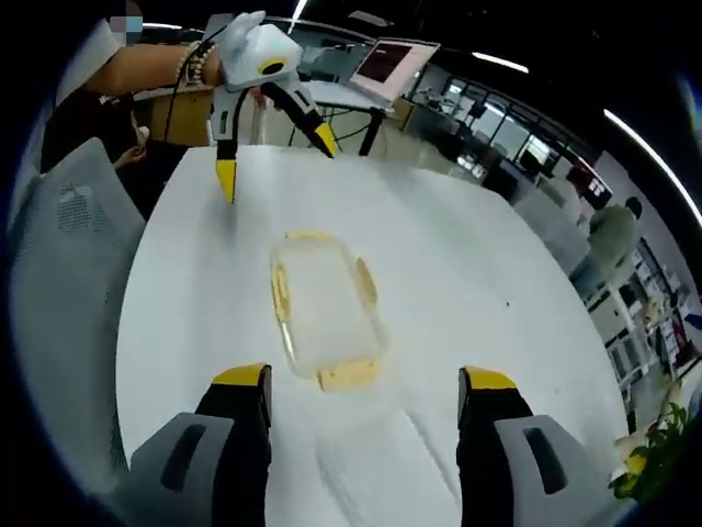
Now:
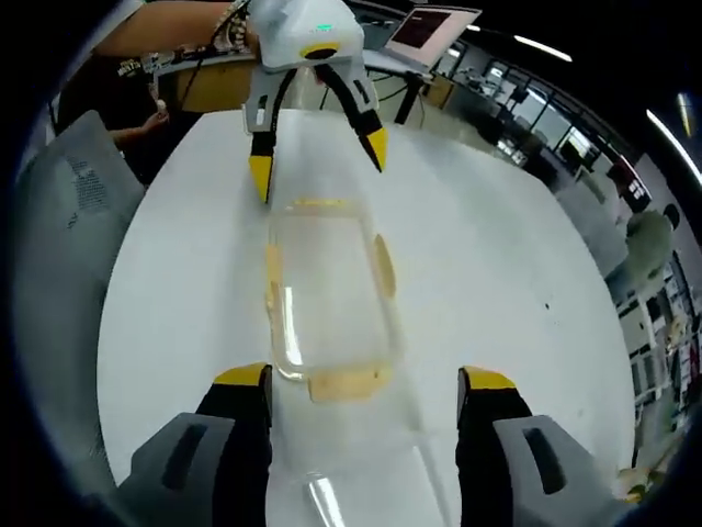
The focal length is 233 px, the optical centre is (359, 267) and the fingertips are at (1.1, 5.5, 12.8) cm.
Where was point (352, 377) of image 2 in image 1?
[353, 368]
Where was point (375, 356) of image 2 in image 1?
[368, 351]
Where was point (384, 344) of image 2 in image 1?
[374, 342]
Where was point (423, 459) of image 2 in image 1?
[419, 431]
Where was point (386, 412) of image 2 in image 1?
[383, 395]
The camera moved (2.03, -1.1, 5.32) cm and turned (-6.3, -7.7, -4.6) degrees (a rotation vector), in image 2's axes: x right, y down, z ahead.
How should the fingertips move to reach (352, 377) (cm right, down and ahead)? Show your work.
Same point in image 1: (353, 368)
Lens distortion: small
Without the rotation = (353, 368) rotated by (6.3, 7.7, 4.6) degrees = (377, 340)
Shift in y = 340 - 377 = -37 px
Pixels from centre = 340 - 267 = 73 px
Depth = (focal length * move down - pixels from centre * move ahead) / shift = (233 * (-1.1) - 73 * 5.32) / (-37) = (-256.3 - 388.36) / (-37) = -644.66 / (-37) = 17.4 cm
Right of the camera: about -0.6 cm
Down from the camera: about 8.9 cm
Offset = (right, down, depth) - fingertips = (-0.6, 8.9, 17.4) - (1.1, 5.5, 12.8) = (-1.7, 3.4, 4.6) cm
Between the fingers? no
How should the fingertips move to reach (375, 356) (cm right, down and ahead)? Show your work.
Same point in image 1: (368, 351)
Lens distortion: small
Without the rotation = (368, 351) rotated by (6.3, 7.7, 4.6) degrees = (393, 326)
Shift in y = 326 - 356 = -30 px
Pixels from centre = 326 - 267 = 59 px
Depth = (focal length * move down - pixels from centre * move ahead) / shift = (233 * (-1.1) - 59 * 5.32) / (-30) = (-256.3 - 313.88) / (-30) = -570.18 / (-30) = 19.0 cm
Right of the camera: about 1.4 cm
Down from the camera: about 7.6 cm
Offset = (right, down, depth) - fingertips = (1.4, 7.6, 19.0) - (1.1, 5.5, 12.8) = (0.3, 2.1, 6.2) cm
Between the fingers? no
